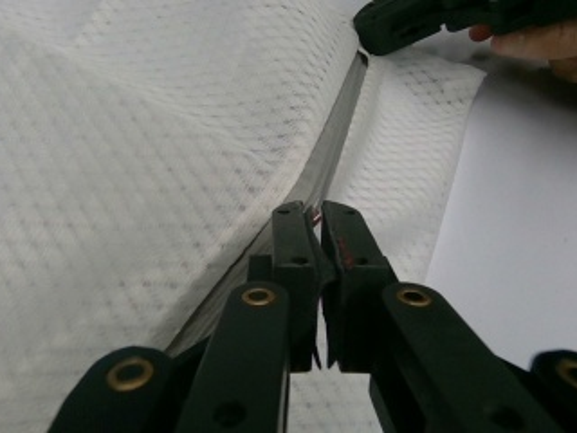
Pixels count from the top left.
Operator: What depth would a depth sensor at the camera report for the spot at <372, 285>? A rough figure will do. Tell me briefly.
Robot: The depth of the spot at <372, 285> is 8 centimeters.
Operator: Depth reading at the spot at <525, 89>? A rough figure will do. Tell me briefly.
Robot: The range from the camera to the spot at <525, 89> is 25 centimeters.
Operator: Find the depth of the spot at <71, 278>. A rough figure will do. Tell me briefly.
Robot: In this image, the depth of the spot at <71, 278> is roughly 14 centimeters.
